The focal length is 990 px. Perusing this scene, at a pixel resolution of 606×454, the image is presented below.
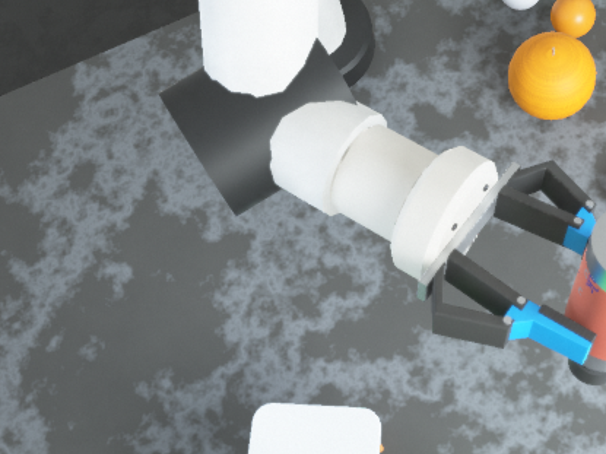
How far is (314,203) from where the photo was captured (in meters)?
0.597

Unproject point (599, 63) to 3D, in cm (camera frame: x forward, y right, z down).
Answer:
(93.9, 28.6, -15.8)

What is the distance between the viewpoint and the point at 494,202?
0.577m

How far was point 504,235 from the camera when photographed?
2.930ft

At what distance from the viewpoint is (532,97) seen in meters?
0.879

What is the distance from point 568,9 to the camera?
0.921 m

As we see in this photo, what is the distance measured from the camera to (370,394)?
0.863m

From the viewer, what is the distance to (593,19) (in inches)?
36.58

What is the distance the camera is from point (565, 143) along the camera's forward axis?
915mm

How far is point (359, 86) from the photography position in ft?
3.217

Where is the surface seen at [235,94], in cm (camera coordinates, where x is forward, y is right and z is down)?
(58.8, -3.9, -7.7)
